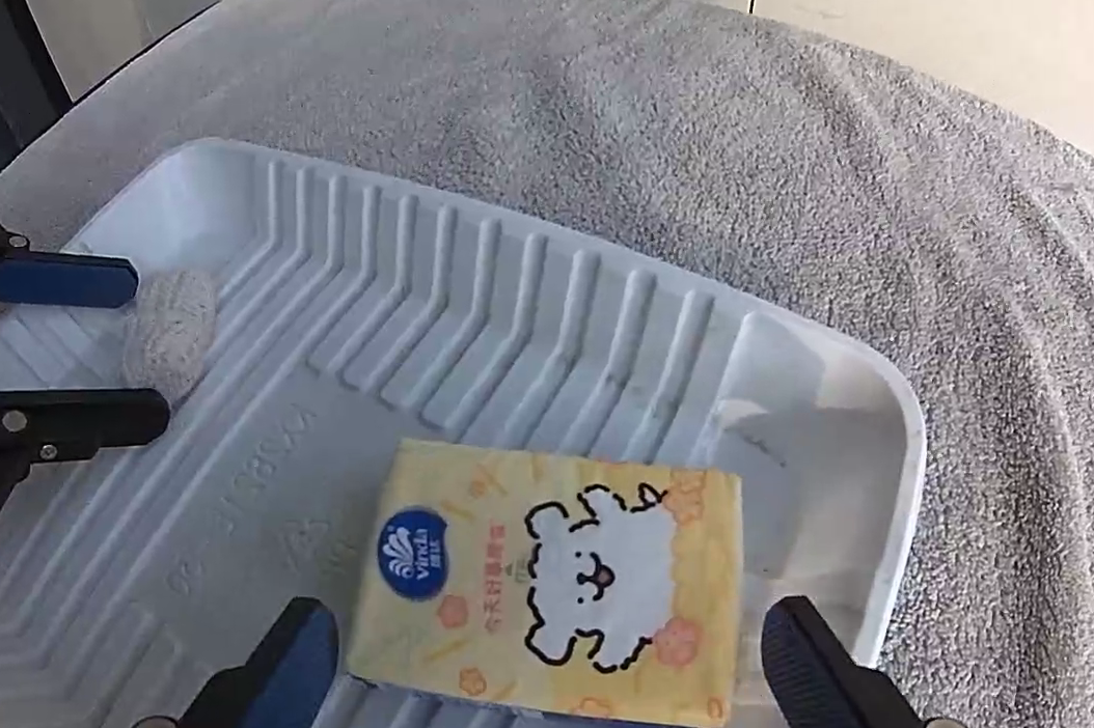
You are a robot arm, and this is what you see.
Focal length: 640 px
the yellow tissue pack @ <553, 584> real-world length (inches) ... 3
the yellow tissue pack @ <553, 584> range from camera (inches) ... 5
